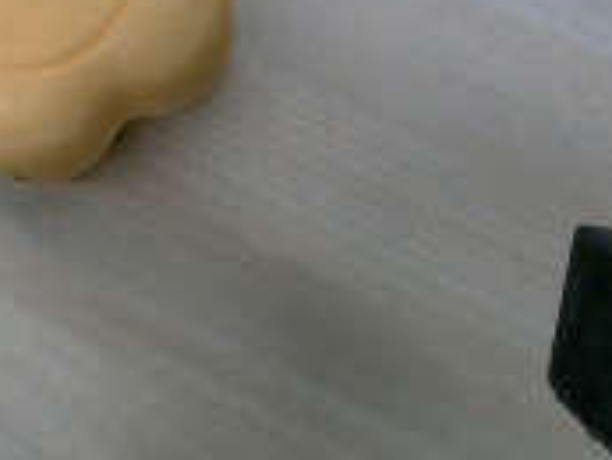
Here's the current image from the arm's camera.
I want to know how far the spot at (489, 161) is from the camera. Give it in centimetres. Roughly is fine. 15
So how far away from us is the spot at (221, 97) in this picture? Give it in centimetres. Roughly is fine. 15
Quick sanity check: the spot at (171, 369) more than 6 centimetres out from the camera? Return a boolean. true
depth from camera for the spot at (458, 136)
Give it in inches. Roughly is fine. 6
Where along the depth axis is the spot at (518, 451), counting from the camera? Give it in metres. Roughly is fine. 0.15
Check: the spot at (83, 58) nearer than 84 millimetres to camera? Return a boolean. false
